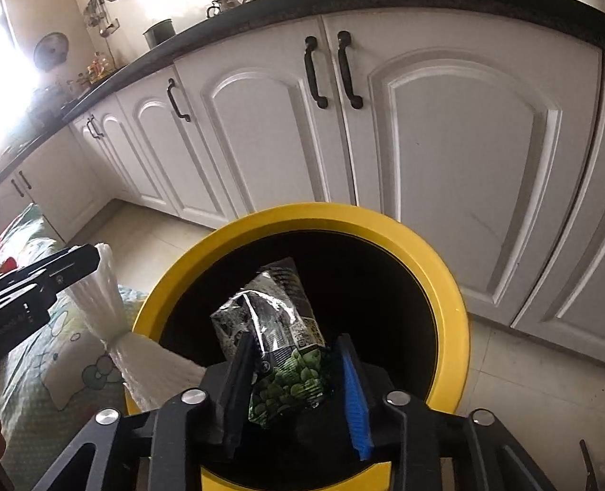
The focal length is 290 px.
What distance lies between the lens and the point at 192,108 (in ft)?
2.023

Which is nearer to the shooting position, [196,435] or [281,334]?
[196,435]

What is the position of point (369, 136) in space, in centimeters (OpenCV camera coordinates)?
(10.8, -18.0, 44.5)

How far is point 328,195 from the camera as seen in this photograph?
59.9cm

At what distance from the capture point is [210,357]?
0.290 metres

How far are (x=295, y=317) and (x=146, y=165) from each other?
109.6 centimetres

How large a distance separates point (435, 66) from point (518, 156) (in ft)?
0.548

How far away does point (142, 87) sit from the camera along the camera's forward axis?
0.647 m

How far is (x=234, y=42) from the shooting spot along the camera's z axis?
0.431 m

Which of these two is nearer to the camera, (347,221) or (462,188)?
(347,221)

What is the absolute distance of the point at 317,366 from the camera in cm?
11.4

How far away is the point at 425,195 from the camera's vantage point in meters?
0.463

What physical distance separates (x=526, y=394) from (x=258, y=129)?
2.803 ft

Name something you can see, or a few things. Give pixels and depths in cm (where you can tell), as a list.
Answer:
- bin (449, 301): 18.1 cm
- green pea snack packet (283, 339): 12.2 cm
- sleeve (107, 301)

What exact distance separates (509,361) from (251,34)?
0.879 m

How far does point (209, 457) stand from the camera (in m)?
0.060

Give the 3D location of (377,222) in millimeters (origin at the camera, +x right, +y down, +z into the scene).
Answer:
(66, -21, 253)

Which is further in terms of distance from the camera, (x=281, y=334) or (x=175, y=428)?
(x=281, y=334)
